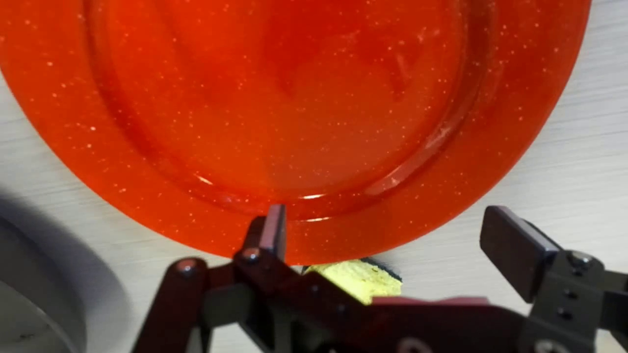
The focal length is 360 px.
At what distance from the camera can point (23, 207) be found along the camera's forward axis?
24.8cm

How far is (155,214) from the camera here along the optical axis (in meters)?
0.223

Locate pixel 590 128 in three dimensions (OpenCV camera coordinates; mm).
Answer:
(157, -27, 204)

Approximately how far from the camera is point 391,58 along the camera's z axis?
180 millimetres

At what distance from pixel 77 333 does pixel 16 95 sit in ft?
0.577

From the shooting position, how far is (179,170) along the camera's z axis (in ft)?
0.715

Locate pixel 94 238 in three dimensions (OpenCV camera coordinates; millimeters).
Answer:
(-162, 45, 267)

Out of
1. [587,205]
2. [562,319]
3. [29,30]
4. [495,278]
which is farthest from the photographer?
[495,278]

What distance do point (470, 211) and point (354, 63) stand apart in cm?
13.6

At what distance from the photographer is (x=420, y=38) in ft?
0.572

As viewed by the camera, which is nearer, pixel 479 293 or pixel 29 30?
pixel 29 30

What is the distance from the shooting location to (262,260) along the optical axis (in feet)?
0.370

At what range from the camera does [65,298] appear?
0.825ft

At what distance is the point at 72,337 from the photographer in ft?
0.819

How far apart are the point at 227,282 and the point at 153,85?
0.125 meters

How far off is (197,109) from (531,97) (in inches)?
6.78

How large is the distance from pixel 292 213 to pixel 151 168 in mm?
89

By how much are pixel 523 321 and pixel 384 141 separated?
138mm

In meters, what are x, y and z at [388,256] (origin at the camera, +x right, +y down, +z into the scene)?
(0.057, 0.061, 0.276)

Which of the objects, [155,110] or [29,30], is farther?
[155,110]

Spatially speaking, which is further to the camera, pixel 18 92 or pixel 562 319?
pixel 18 92

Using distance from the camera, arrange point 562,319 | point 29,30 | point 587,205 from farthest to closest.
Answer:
point 587,205, point 29,30, point 562,319

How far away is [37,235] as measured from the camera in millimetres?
265
